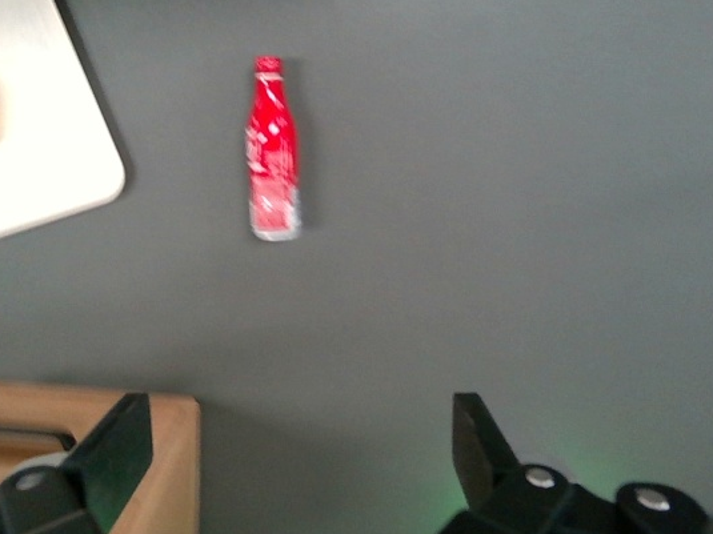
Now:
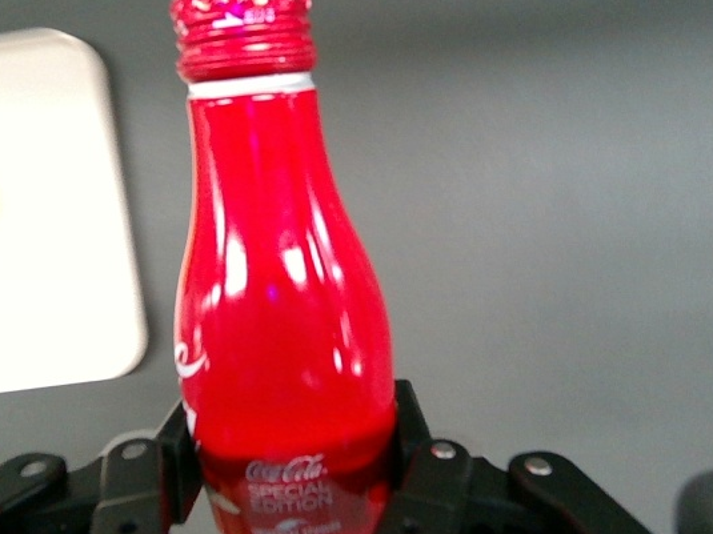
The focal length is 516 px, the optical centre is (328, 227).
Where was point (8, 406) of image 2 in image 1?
[44, 234]
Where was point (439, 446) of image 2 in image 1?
on the gripper
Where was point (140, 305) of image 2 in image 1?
[115, 147]
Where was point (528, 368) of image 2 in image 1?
[392, 144]
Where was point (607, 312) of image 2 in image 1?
[441, 94]
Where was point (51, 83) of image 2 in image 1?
out of view
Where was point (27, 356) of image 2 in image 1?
[47, 197]
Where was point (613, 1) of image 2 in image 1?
out of view
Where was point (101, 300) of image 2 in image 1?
[88, 148]
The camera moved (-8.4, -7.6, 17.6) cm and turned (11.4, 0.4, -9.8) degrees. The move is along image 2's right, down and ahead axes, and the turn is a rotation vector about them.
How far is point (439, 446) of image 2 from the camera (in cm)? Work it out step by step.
Same point in image 1: it moves with the camera, so can't triangulate
Depth by eye ≈ 10.6 cm
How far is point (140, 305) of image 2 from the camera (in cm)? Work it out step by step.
Same point in image 1: (115, 147)
Lens distortion: small
Corrected for the turn = (115, 147) rotated by (-11.4, -0.4, 9.8) degrees = (122, 215)
Shift in y = 215 - 305 = -90 px
Pixels from centre = 215 - 227 = -12 px
Depth = (focal length * move down - pixels from centre * move ahead) / shift = (516 * (-7.6) - (-12) * 17.6) / (-90) = (-3921.6 - (-211.2)) / (-90) = -3710.4 / (-90) = 41.2 cm
